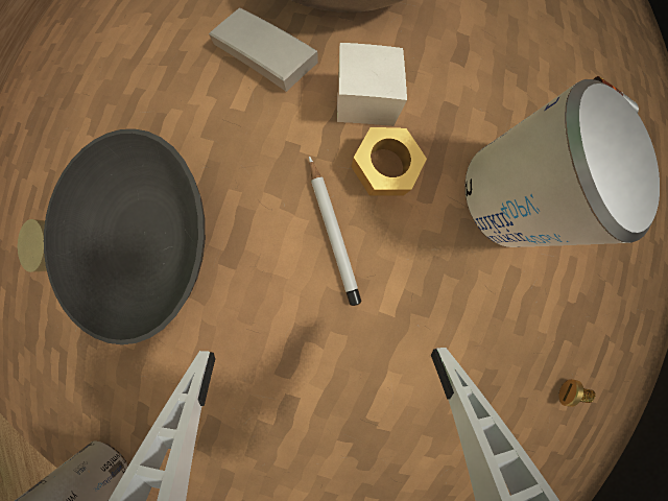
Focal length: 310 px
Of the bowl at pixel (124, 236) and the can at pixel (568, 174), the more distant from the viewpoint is the bowl.
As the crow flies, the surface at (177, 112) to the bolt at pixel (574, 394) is 14.9 in.
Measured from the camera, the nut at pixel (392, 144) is 7.2 in away.
